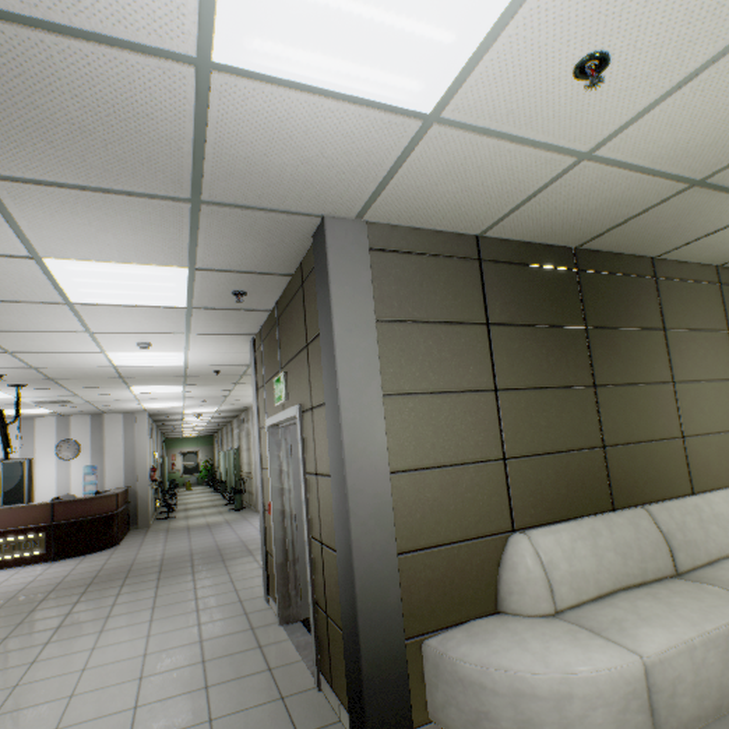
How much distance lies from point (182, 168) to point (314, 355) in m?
1.45

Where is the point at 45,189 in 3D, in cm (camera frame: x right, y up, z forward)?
(-169, 92, 246)

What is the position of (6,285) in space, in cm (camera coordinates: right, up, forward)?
(-282, 61, 363)

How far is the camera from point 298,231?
3133 mm

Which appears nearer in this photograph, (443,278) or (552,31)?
(552,31)

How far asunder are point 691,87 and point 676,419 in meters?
2.87

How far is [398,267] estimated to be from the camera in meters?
3.13

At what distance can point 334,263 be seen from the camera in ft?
9.57

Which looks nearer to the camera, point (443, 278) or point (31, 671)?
point (443, 278)

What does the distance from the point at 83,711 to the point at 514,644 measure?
10.7 feet

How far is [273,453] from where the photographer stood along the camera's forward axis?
4.90m

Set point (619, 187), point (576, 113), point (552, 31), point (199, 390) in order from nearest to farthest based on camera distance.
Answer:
point (552, 31)
point (576, 113)
point (619, 187)
point (199, 390)

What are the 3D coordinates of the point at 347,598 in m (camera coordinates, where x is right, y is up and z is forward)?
(-0.10, -1.43, 2.67)

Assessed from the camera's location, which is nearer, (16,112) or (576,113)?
(16,112)

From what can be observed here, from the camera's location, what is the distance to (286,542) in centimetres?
474

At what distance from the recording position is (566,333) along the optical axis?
3.62m

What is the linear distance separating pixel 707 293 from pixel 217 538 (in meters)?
9.82

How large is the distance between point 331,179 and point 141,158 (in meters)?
0.96

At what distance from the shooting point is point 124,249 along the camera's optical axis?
10.5 ft

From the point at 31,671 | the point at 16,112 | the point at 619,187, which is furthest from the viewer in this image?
the point at 31,671

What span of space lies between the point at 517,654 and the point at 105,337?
17.0 feet

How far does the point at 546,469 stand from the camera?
3.28m

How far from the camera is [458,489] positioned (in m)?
2.97
